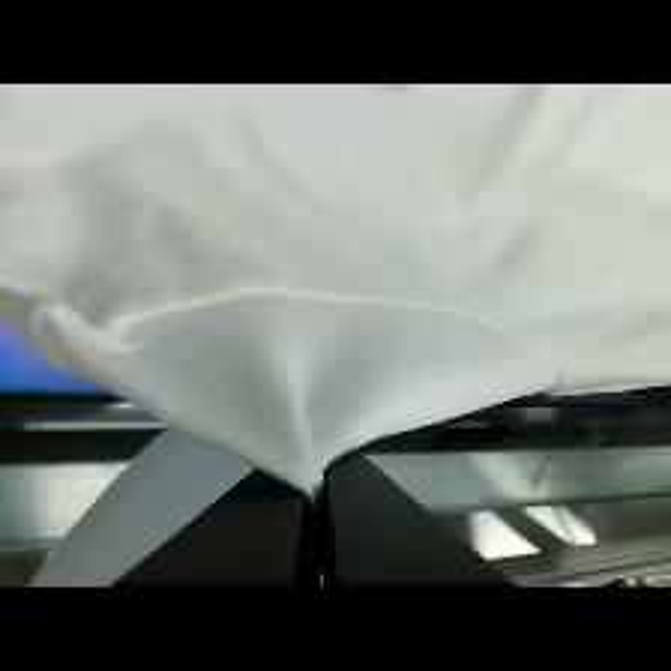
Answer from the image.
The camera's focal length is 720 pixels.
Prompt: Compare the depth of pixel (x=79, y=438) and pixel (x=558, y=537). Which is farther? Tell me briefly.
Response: Of pixel (x=79, y=438) and pixel (x=558, y=537), the camera is farther from pixel (x=558, y=537).

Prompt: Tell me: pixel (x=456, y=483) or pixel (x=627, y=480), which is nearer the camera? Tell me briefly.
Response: The nearer to the camera, of pixel (x=456, y=483) and pixel (x=627, y=480), is pixel (x=456, y=483).

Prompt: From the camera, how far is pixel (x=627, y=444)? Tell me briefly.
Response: In this image, the depth of pixel (x=627, y=444) is roughly 0.523 m.

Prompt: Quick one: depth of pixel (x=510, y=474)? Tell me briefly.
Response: The camera is separated from pixel (x=510, y=474) by 0.476 m.

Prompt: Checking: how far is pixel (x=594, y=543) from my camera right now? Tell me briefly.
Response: Seen from the camera, pixel (x=594, y=543) lies at a depth of 0.542 m.

